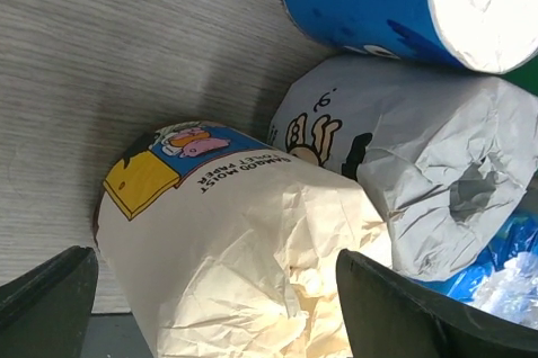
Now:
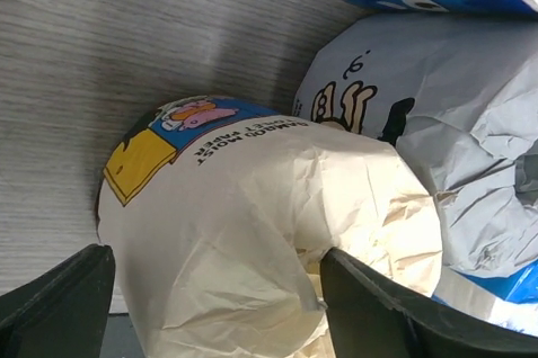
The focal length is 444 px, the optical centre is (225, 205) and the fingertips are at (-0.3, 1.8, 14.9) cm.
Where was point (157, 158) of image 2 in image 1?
[161, 180]
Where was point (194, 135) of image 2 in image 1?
[195, 164]
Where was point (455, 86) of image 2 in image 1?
[404, 125]
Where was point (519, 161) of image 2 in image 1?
[454, 185]
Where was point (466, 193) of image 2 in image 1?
[411, 211]
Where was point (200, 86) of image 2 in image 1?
[190, 110]
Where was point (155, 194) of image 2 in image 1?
[160, 213]
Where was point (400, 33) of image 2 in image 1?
[362, 75]
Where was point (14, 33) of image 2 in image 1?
[33, 59]
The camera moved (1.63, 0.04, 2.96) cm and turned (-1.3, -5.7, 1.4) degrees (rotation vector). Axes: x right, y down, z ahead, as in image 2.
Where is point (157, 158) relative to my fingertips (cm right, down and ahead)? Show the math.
In image 1: (161, 180)
Lens distortion: small
Without the rotation = (161, 180) rotated by (1.3, 5.7, -1.4) degrees = (205, 171)
Shift in x = 205 − 157 = 48 px
Pixels from centre = 205 − 225 = -20 px
Depth = (focal length × move right − pixels from centre × move ahead) / shift = (444 × 1.63 − (-20) × 2.96) / 48 = (723.72 − (-59.2)) / 48 = 782.92 / 48 = 16.3 cm
Right of the camera = (x − centre x) × depth / focal length = (157 − 225) × 16.3 / 444 = -2.5 cm
Down from the camera = (y − centre y) × depth / focal length = (158 − 205) × 16.3 / 444 = -1.7 cm
From the fingertips = (right, down, depth) − fingertips = (-2.5, -1.7, 16.3) − (-0.3, 1.8, 14.9) = (-2.2, -3.5, 1.4) cm
Between the fingers? no
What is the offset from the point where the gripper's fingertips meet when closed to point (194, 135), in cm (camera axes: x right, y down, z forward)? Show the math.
In image 1: (195, 164)
Lens distortion: small
Without the rotation = (195, 164) rotated by (1.3, 5.7, -1.4) degrees = (238, 154)
Shift in x = 238 − 194 = 44 px
Pixels from centre = 238 − 225 = 13 px
Depth = (focal length × move right − pixels from centre × move ahead) / shift = (444 × 1.63 − 13 × 2.96) / 44 = (723.72 − 38.48) / 44 = 685.24 / 44 = 15.6 cm
Right of the camera = (x − centre x) × depth / focal length = (194 − 225) × 15.6 / 444 = -1.1 cm
Down from the camera = (y − centre y) × depth / focal length = (135 − 205) × 15.6 / 444 = -2.5 cm
From the fingertips = (right, down, depth) − fingertips = (-1.1, -2.5, 15.6) − (-0.3, 1.8, 14.9) = (-0.8, -4.3, 0.7) cm
Between the fingers? no
